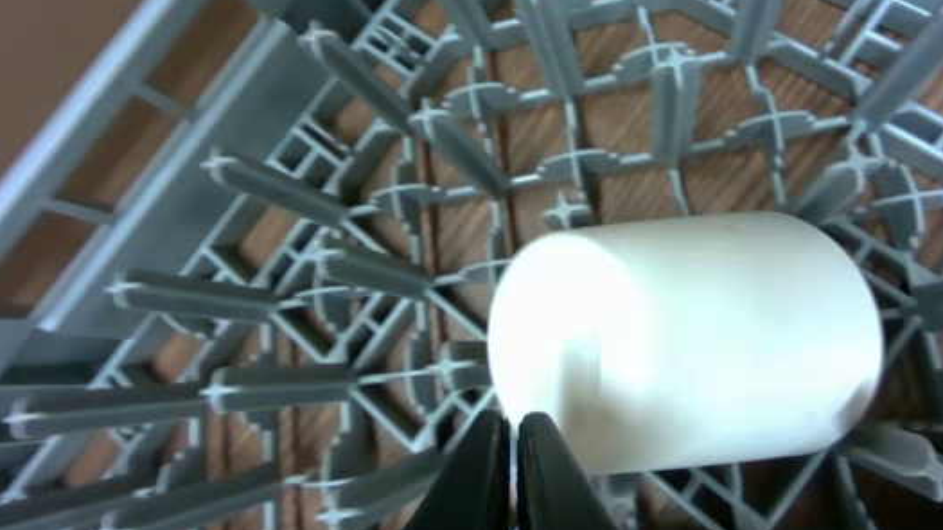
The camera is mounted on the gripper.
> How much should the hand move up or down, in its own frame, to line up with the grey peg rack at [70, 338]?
down by 8 cm
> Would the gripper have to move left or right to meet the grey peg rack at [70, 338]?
left
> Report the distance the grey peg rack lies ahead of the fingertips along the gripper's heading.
approx. 14 cm
